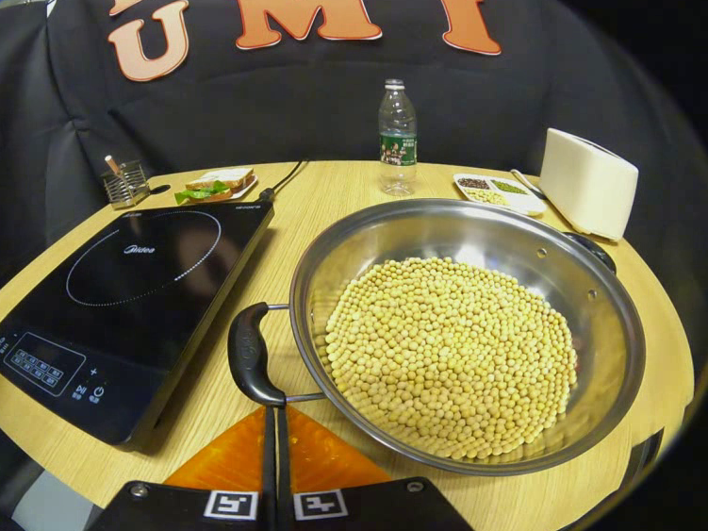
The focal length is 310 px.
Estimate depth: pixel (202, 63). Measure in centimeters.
55.1
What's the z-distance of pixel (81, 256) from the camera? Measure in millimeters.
264
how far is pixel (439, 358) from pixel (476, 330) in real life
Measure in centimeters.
5.0
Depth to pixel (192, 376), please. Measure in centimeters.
20.8
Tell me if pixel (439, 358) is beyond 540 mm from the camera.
no
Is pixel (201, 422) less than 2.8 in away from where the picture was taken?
no
